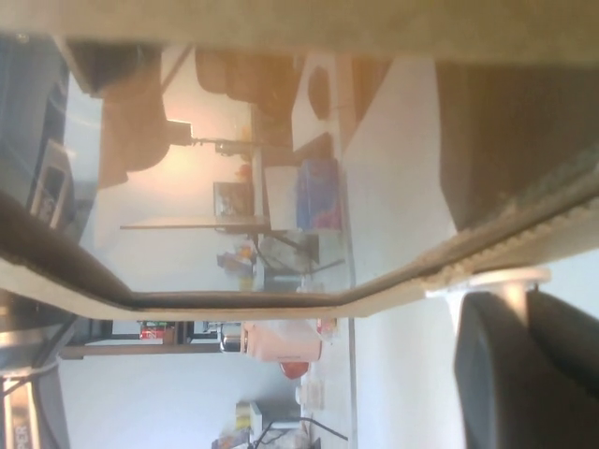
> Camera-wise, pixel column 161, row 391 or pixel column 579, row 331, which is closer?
pixel column 579, row 331
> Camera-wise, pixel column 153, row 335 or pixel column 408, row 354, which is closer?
pixel column 408, row 354
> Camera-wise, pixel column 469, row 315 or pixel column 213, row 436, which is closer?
pixel column 469, row 315
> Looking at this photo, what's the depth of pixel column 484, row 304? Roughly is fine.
11 centimetres
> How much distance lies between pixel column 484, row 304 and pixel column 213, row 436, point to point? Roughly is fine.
349 centimetres
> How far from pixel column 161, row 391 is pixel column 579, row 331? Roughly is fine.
345 centimetres
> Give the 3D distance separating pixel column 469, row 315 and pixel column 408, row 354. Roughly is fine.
58 centimetres
